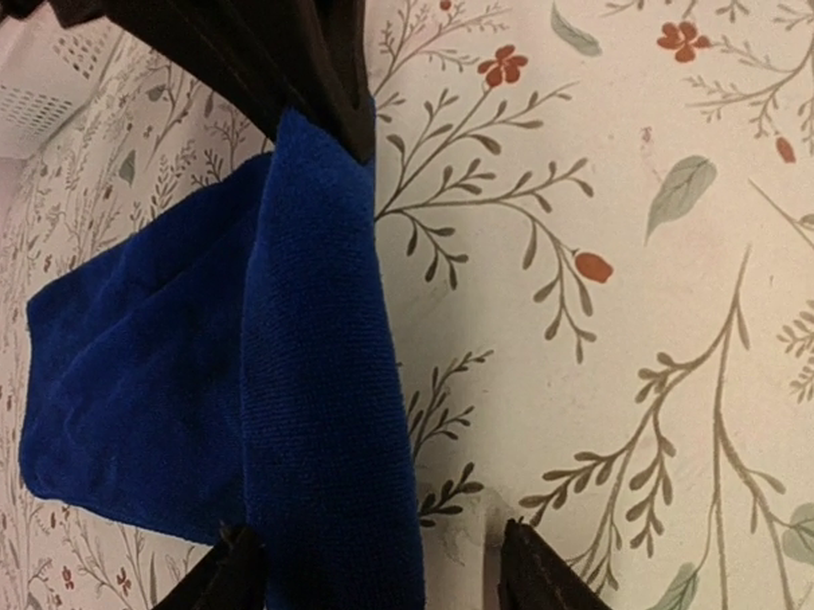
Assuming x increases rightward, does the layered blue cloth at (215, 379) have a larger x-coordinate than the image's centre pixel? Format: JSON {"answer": "no"}
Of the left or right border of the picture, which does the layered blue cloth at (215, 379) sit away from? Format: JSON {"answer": "right"}
